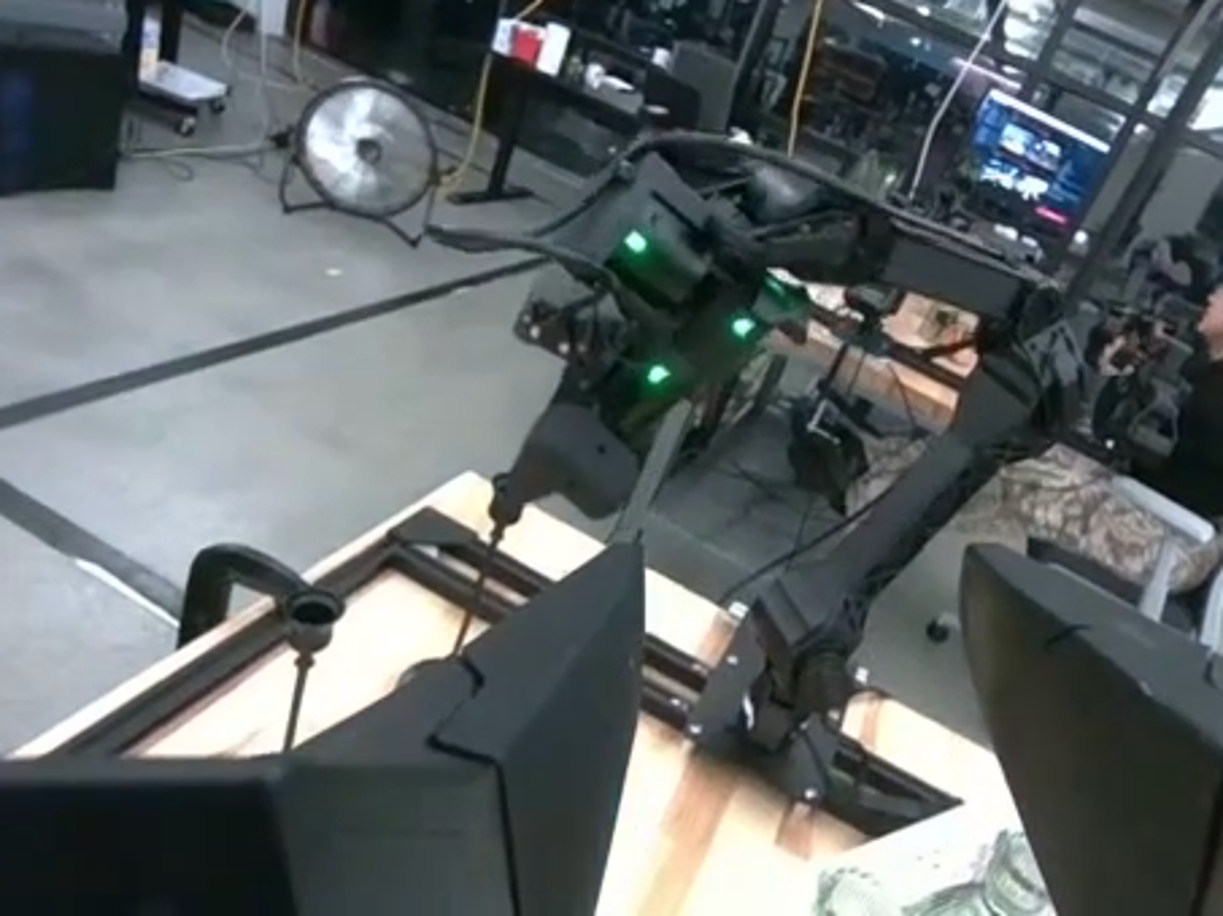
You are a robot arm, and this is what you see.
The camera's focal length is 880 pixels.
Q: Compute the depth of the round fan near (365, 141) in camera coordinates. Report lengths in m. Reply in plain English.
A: The round fan near (365, 141) appears at a camera distance of 3.75 metres.
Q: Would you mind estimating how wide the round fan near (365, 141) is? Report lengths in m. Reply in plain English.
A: Side to side, the width of the round fan near (365, 141) is about 0.56 metres.
